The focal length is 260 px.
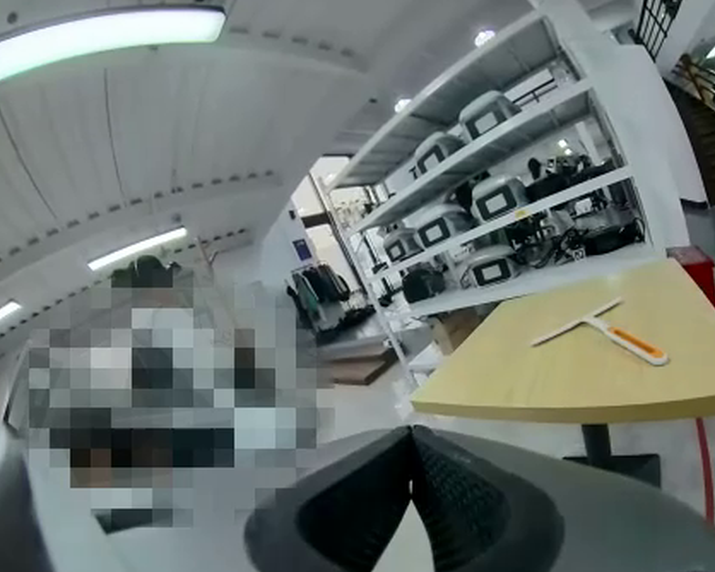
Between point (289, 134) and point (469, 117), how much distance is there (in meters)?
2.209

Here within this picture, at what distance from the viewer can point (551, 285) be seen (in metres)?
1.105

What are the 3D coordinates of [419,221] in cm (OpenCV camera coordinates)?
(41.1, -43.9, 169.3)

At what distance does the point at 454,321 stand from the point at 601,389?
5.519 feet

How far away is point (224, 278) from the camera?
4567mm

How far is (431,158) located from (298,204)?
4.986 m

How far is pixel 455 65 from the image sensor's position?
1.055 metres

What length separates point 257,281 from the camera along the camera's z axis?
15.851 feet

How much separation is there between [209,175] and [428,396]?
3341 mm

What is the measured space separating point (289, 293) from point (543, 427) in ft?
15.358

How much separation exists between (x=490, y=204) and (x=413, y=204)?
0.759 metres

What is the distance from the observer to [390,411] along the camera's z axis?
1923mm

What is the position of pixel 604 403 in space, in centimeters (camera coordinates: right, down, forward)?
(30.6, 14.9, 21.4)

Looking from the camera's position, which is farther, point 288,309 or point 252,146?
point 288,309

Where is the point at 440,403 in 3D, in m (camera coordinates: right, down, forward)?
(0.155, 0.229, 0.455)

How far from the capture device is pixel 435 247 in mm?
1552

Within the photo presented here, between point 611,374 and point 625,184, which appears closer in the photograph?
point 611,374

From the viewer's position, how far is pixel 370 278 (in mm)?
2138

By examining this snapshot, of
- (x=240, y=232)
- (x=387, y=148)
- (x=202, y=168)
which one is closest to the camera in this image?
(x=387, y=148)

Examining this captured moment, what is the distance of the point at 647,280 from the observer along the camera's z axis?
1.292ft

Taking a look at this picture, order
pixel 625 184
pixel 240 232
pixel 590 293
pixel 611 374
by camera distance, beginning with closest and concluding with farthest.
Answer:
pixel 611 374 → pixel 590 293 → pixel 625 184 → pixel 240 232

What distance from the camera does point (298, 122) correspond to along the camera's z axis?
2.604 meters

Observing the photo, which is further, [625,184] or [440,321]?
[440,321]
